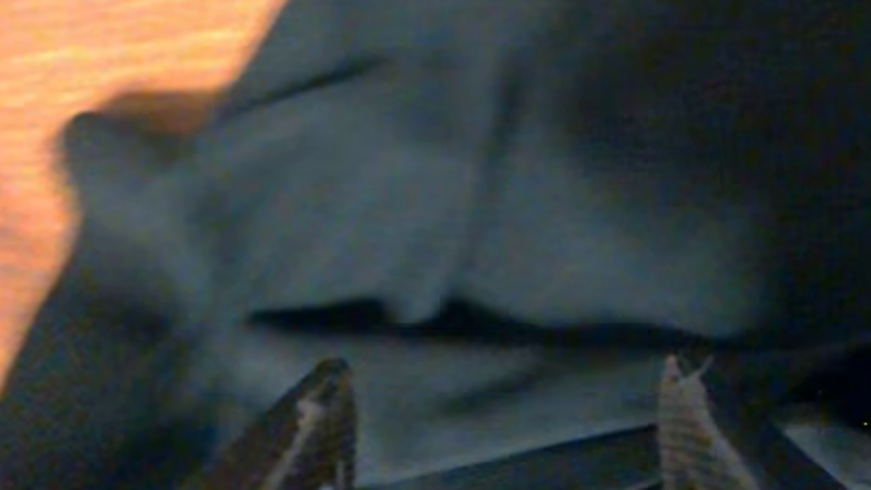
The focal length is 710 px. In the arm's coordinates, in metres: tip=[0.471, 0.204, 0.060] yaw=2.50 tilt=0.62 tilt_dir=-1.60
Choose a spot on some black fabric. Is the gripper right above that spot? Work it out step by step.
Black fabric: pixel (718, 79)
Going straight down, the gripper lands at: (617, 330)
Gap right in the image ≈ 0.022 m
Gap up in the image ≈ 0.055 m
Image right, in the arm's axes = (cos(yaw), sin(yaw)) = (cos(2.50), sin(2.50)) = (-0.801, 0.598)
Image up, in the arm's axes = (-sin(yaw), cos(yaw)) = (-0.598, -0.801)
Move = gap right * image right + gap up * image up = 0.022 * (-0.801, 0.598) + 0.055 * (-0.598, -0.801) = (-0.051, -0.031) m
Target = tip + move = (0.471, 0.204) + (-0.051, -0.031) = (0.420, 0.173) m
Length of the move = sqrt((-0.051)^2 + (-0.031)^2) = 0.060 m
Lined up (within 0.02 m)? 0.060 >= 0.02, so no
